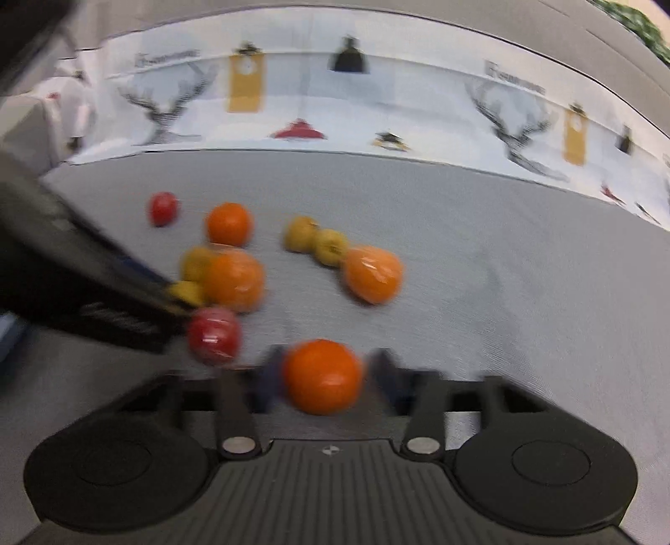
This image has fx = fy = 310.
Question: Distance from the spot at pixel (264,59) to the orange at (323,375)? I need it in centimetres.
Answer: 49.4 centimetres

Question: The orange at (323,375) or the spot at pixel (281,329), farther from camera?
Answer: the spot at pixel (281,329)

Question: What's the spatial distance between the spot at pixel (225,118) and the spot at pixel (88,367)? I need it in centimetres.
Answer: 44.3 centimetres

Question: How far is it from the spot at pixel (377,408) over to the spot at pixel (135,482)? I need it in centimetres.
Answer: 12.3 centimetres

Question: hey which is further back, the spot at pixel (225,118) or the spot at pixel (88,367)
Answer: the spot at pixel (225,118)

